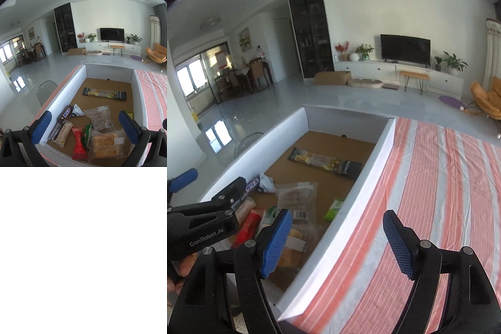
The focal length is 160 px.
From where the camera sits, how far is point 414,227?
0.959 ft

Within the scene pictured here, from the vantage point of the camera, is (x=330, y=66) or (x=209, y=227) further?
(x=330, y=66)

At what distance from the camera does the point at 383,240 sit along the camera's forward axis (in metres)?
0.287

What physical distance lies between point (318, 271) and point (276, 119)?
7.167 ft

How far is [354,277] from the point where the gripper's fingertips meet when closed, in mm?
203

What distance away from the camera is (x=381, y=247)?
0.276 metres

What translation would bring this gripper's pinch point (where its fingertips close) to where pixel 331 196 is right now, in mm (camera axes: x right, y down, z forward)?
(-8, 31, 242)

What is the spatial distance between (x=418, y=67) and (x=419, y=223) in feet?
8.975

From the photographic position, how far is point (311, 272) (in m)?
0.166

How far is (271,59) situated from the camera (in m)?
3.130

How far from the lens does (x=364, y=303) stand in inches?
7.89

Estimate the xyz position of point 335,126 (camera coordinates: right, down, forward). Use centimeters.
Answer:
(0.6, -13.9, 52.6)

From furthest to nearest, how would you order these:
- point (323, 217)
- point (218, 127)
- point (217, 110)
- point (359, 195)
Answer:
1. point (217, 110)
2. point (218, 127)
3. point (323, 217)
4. point (359, 195)

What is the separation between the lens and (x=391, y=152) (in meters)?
0.464

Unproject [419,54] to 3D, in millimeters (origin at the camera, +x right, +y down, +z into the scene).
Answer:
(1464, -1931, 1915)

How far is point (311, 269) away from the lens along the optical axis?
17.0 cm

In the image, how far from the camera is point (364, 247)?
0.925 feet

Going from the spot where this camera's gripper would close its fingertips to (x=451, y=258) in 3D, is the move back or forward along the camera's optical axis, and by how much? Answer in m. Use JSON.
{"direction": "back", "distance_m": 0.069}

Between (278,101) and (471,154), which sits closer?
(471,154)

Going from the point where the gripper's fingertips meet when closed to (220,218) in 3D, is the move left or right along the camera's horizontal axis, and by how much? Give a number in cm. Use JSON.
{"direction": "left", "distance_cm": 10.1}

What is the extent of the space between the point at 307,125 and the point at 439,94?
266.0 centimetres

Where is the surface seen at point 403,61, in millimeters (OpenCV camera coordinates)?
(1231, -1872, 2156)

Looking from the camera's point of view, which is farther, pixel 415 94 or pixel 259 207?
pixel 415 94

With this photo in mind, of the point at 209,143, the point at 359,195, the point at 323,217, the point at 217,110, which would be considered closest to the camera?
the point at 359,195

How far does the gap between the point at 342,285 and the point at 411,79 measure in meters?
2.898

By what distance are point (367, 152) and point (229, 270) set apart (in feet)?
1.467

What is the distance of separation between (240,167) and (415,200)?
1.419 ft
